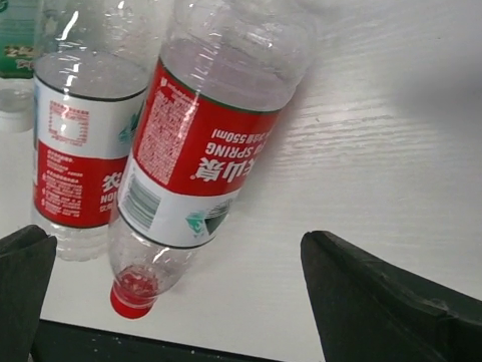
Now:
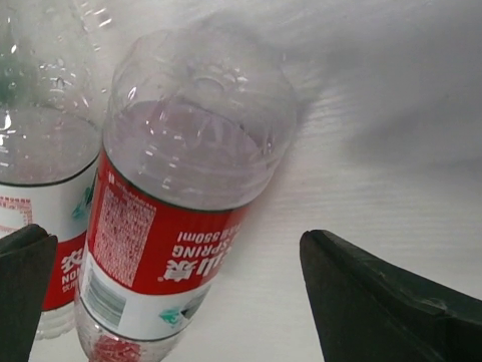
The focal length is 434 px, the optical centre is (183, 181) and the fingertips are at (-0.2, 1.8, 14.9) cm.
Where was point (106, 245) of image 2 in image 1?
[151, 145]
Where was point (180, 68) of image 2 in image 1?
out of view
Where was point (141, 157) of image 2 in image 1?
[191, 60]
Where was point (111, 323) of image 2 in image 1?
[144, 226]
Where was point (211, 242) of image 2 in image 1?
[239, 144]
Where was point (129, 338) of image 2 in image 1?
[158, 243]
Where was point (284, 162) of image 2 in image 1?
[301, 92]
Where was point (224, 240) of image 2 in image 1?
[249, 146]
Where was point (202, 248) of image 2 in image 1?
[231, 149]
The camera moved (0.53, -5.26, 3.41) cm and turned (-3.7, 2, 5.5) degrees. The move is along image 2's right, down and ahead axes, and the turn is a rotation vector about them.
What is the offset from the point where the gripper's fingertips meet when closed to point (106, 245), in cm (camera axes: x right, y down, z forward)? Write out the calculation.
In image 1: (151, 145)
Lens distortion: small
With the camera's turn undone = (151, 145) rotated by (3.7, -2, -5.5) degrees = (131, 120)
Shift in y = 120 - 245 = -125 px
Pixels from centre = 120 - 181 = -61 px
Depth = (focal length * move down - pixels from centre * move ahead) / shift = (434 * (-5.26) - (-61) * 3.41) / (-125) = (-2282.84 - (-208.01)) / (-125) = -2074.83 / (-125) = 16.6 cm
Right of the camera = (x - centre x) * depth / focal length = (106 - 183) * 16.6 / 434 = -2.9 cm
Down from the camera = (y - centre y) * depth / focal length = (245 - 181) * 16.6 / 434 = 2.4 cm
From the fingertips = (right, down, depth) - fingertips = (-2.9, 2.4, 16.6) - (-0.2, 1.8, 14.9) = (-2.7, 0.6, 1.7) cm
Is that point where the fingertips would close? maybe
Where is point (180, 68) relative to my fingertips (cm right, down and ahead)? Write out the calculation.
In image 1: out of view, so can't triangulate
Depth: about 17.5 cm
Right of the camera = (x - centre x) * depth / focal length = (180 - 183) * 17.5 / 434 = -0.1 cm
Down from the camera = (y - centre y) * depth / focal length = (68 - 181) * 17.5 / 434 = -4.6 cm
From the fingertips = (right, down, depth) - fingertips = (-0.1, -4.6, 17.5) - (-0.2, 1.8, 14.9) = (0.1, -6.4, 2.6) cm
Is that point where the fingertips would close? no
